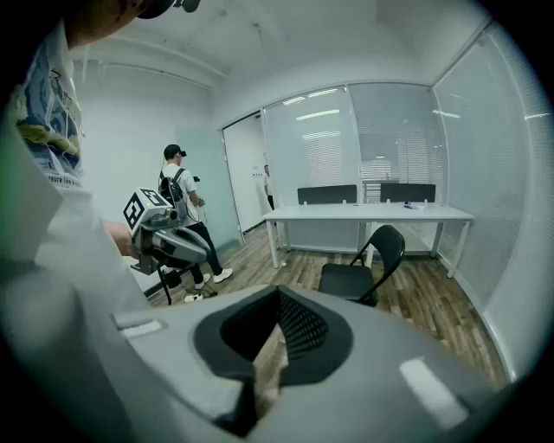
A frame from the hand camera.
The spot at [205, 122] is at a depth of 75 in.
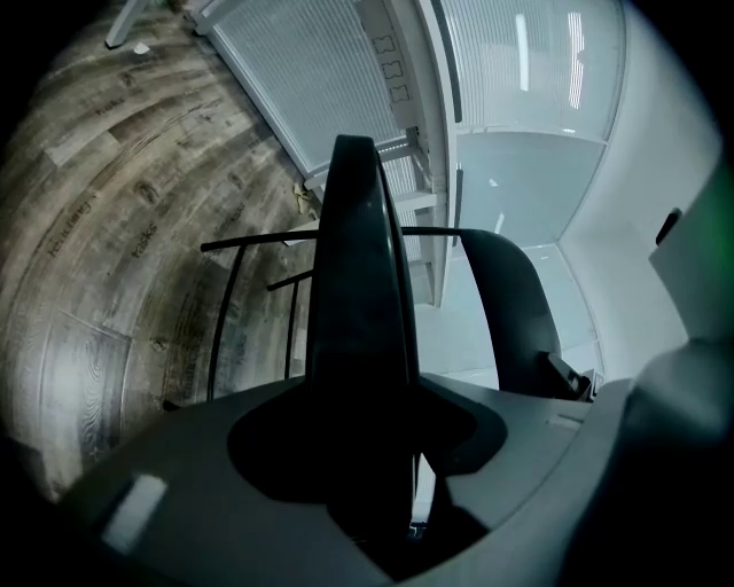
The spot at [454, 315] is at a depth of 58 in.
